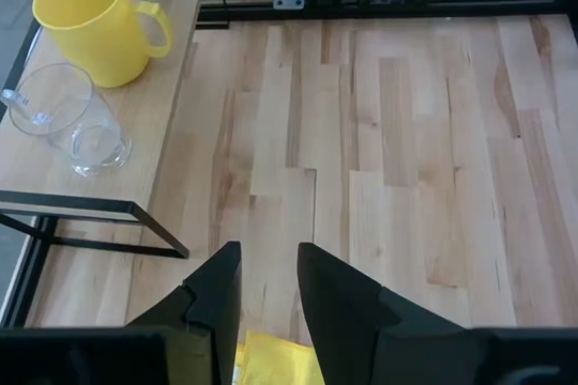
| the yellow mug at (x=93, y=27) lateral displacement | 13.7 centimeters to the left |
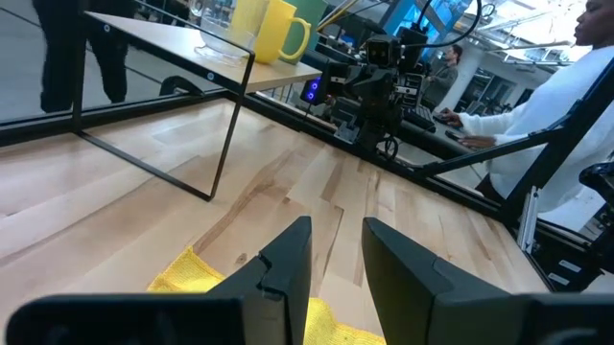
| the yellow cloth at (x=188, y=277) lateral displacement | 10.6 centimeters to the left |
